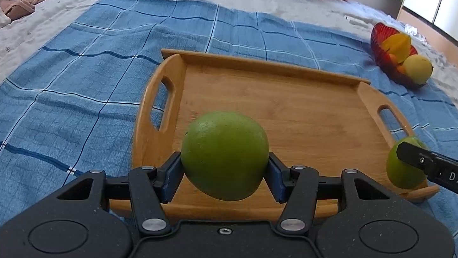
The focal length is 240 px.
The wooden tray near column 320, row 120 sits toward which compass direction, west or east, if this photo was taken with the camera level and looking south?
West
If you were aiming the camera, would you swing it left or right to put the blue checked cloth near column 61, row 117 dead centre?
Left
